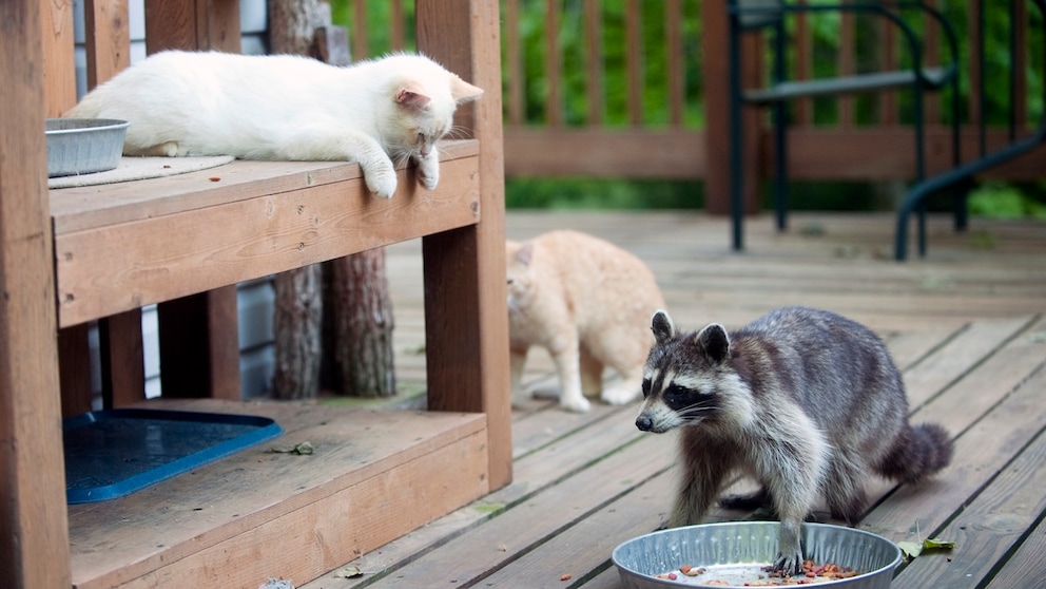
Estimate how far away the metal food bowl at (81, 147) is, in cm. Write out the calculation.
Edge pixels: (46, 145), (123, 145)
Real span ≈ 15.1 cm
Span in pixels = 123 − 46 = 77 px
Focal length ≈ 1320 px
Distance from the camera = focal length × real span ÷ span in pixels = 1320 × 15.1 ÷ 77 = 258.9 cm
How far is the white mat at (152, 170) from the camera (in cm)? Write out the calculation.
Edge pixels: (47, 180), (234, 157)
Real span ≈ 38.5 cm
Span in pixels = √((234 − 47)² + (180 − 157)²) = 188 px
Distance from the camera = focal length × real span ÷ span in pixels = 1320 × 38.5 ÷ 188 = 270.3 cm
